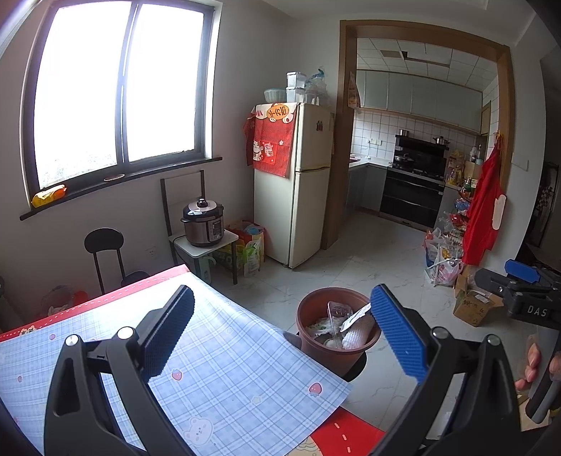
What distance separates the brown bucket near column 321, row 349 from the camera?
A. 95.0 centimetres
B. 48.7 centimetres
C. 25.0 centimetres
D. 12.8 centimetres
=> B. 48.7 centimetres
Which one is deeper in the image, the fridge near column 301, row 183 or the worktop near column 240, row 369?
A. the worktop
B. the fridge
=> B. the fridge
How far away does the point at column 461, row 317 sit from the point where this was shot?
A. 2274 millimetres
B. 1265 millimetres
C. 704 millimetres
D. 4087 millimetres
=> B. 1265 millimetres
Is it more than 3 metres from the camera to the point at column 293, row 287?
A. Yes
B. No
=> B. No
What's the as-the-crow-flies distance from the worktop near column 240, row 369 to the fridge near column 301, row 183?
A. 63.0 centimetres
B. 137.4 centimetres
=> B. 137.4 centimetres
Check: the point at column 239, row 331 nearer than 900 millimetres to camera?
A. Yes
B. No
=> A. Yes
